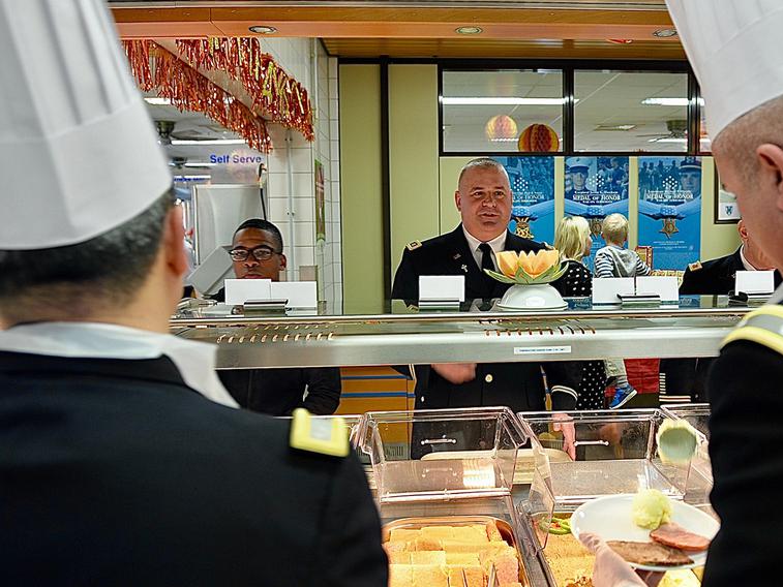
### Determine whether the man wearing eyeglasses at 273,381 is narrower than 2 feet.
Yes.

